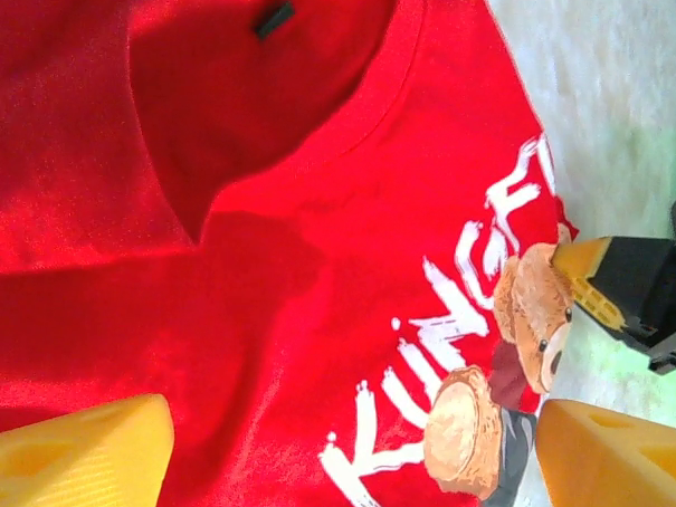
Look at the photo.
What is the forward (approach-axis) distance from the jaw tips to the red cloth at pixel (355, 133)?
About 11.9 cm.

Using the camera on my hand, how far up or down is the red cloth from where I point?
Up: 3.9 cm.

